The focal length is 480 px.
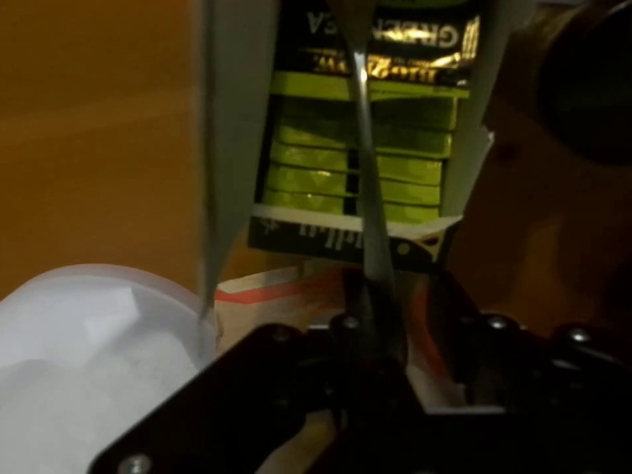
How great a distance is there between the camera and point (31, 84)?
217 mm

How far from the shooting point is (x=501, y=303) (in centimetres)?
26.6

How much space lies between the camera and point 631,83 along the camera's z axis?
4.96 inches

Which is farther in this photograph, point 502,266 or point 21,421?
point 502,266

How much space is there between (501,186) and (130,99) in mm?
179

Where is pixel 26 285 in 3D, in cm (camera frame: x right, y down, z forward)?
(-15.4, 2.6, 25.4)

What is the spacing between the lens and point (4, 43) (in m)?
0.208

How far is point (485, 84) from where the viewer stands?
0.160 metres

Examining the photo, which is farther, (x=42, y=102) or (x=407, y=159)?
(x=42, y=102)

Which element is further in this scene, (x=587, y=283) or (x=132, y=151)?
(x=587, y=283)

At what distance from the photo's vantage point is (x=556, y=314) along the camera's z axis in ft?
0.882

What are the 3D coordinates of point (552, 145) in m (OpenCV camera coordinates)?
(0.108, -0.042, 0.223)

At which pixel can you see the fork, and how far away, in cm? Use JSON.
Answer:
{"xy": [368, 172], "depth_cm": 16.2}

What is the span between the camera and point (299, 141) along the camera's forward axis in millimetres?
168

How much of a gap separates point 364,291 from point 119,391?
0.115 m

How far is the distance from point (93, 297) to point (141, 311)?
0.024 metres

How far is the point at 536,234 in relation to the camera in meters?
0.246

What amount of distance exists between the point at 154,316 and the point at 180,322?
14 millimetres
